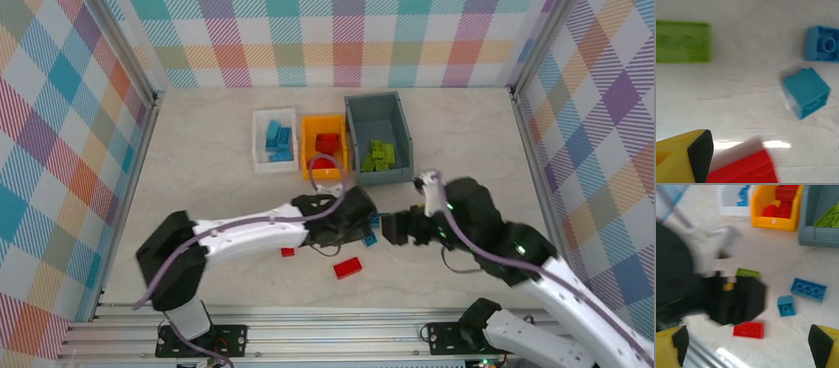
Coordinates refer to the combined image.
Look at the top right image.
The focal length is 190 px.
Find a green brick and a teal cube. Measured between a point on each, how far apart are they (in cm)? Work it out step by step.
Green brick: at (666, 41), depth ≈ 13.9 cm
Teal cube: at (806, 93), depth ≈ 16.0 cm
Gap in the image plane ≈ 11.5 cm
Depth gap = 16.0 − 13.9 = 2.1 cm
Straight-line distance = √(gap in the image plane² + depth gap²) = √(11.5² + 2.1²) = 11.7 cm
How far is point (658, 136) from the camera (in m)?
0.15
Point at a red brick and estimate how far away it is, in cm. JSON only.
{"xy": [746, 168], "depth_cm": 15.5}
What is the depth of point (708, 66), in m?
0.16
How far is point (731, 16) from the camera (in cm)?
16.2
